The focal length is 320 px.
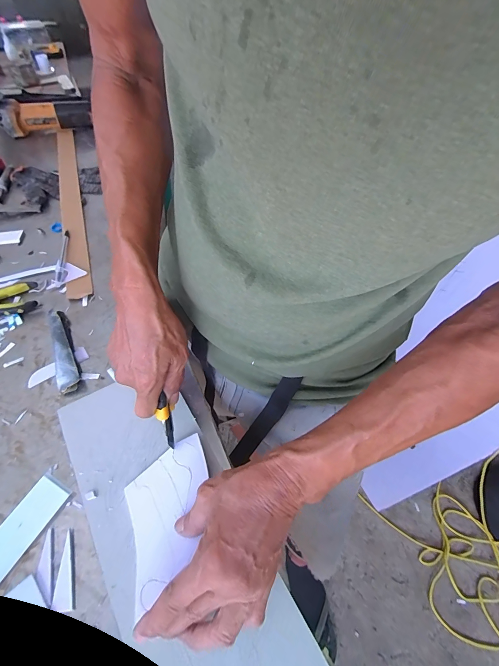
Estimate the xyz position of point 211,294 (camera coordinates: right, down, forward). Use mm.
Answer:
(-35, -35, 289)

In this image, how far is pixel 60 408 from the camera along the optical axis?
1.278 feet

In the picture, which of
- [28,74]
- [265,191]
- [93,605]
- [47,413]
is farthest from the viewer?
[28,74]

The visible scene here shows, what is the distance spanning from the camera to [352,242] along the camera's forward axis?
19.2cm

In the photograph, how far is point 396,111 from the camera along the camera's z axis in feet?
0.454

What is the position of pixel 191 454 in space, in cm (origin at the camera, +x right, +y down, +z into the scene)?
(-6.4, 13.3, 35.0)

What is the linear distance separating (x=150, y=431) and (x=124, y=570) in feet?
0.429

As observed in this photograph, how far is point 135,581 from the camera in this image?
0.954 ft

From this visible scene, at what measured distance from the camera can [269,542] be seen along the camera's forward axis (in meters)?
0.243

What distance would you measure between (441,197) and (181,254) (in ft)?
0.708

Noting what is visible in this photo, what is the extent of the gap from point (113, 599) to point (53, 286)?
0.434 meters

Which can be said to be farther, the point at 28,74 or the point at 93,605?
the point at 28,74

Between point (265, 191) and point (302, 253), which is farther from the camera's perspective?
point (302, 253)

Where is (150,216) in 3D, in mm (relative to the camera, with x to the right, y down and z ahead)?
(-98, -115, 316)

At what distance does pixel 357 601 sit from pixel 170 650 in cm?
84.6

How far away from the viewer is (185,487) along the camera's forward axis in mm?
331

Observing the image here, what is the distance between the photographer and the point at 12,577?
29.5 cm

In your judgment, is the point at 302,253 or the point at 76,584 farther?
the point at 76,584

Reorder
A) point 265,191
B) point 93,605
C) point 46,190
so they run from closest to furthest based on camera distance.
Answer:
point 265,191 → point 93,605 → point 46,190

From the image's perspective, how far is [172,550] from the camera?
11.85 inches

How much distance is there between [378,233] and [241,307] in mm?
126

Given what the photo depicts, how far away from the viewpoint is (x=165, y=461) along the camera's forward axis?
0.348 metres

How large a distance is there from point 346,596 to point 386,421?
3.049 feet
